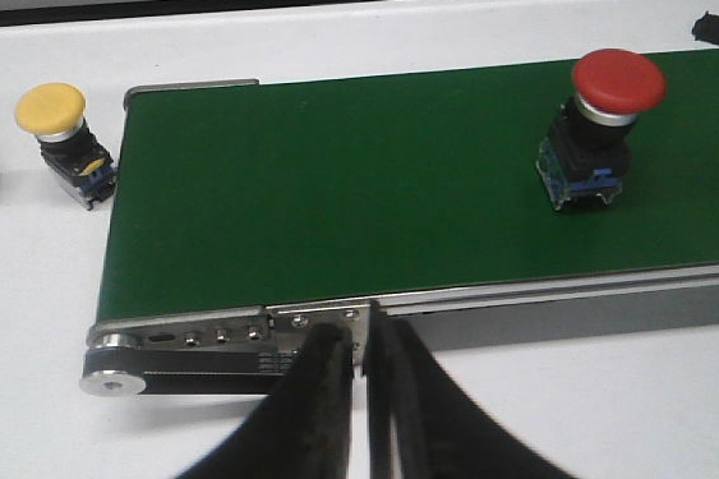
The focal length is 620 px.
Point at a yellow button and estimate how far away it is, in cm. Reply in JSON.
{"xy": [51, 107], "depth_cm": 35.8}
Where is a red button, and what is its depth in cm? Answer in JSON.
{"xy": [618, 81], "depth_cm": 27.4}
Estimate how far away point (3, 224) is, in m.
0.403
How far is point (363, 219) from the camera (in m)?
0.322
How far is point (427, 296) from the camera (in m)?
0.300
